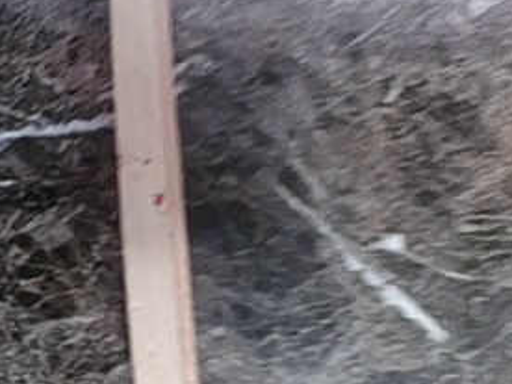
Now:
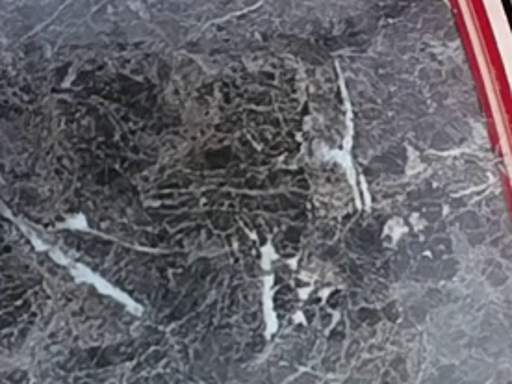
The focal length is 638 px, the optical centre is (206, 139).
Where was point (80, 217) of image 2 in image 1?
[396, 239]
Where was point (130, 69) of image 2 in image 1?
[453, 87]
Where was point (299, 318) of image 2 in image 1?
out of view
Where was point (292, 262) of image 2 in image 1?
out of view
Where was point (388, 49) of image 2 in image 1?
out of view
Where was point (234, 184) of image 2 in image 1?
out of view
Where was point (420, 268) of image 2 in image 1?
out of view
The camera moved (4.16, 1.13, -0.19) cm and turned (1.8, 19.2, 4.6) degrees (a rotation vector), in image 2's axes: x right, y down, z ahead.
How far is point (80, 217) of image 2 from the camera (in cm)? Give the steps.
Same point in image 1: (396, 239)
Lens distortion: too large to triangulate
Depth by eye ≈ 23.1 cm
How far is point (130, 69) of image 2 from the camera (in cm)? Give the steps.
Same point in image 1: (453, 87)
Lens distortion: too large to triangulate
Depth by eye ≈ 25.2 cm
